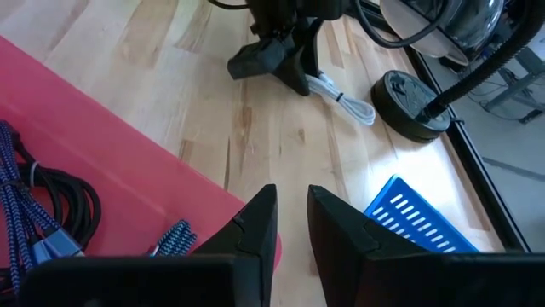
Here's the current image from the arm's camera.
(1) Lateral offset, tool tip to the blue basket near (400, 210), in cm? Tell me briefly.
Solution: Maybe 11.3 centimeters right.
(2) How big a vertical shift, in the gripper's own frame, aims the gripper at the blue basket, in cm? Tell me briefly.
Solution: Just 8.9 centimeters down.
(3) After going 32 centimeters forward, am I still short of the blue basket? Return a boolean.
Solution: False
